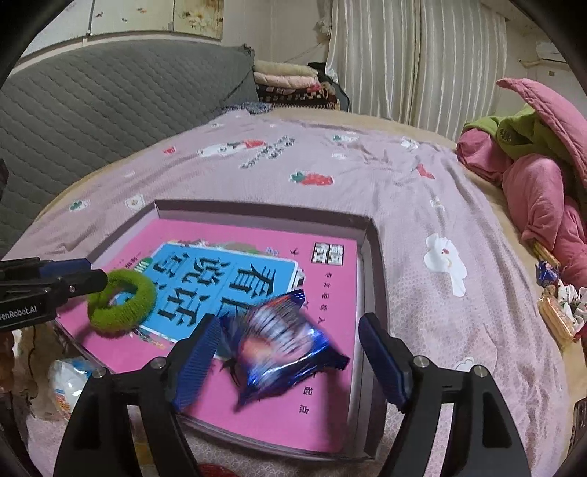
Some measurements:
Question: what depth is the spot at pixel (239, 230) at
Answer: approximately 264 mm

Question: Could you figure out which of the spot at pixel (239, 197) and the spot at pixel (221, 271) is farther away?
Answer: the spot at pixel (239, 197)

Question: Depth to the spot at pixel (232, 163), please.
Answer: approximately 439 mm

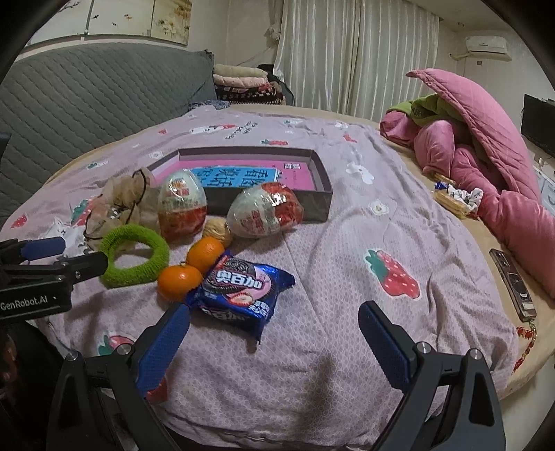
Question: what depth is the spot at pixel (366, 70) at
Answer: approximately 1853 mm

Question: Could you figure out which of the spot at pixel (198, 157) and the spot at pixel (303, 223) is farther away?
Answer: the spot at pixel (198, 157)

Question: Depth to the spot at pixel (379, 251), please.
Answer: approximately 207 mm

